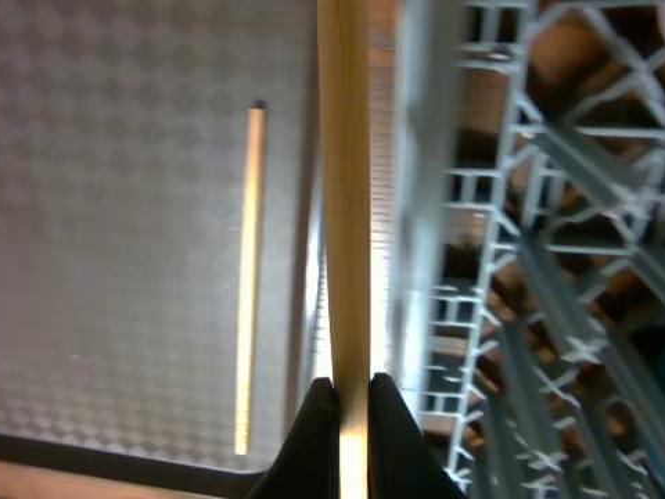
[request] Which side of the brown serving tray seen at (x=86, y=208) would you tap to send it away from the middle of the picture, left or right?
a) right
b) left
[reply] a
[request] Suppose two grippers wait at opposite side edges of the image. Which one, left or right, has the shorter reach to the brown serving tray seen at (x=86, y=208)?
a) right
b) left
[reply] b
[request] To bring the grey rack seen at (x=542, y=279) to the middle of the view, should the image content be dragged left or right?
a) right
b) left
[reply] b
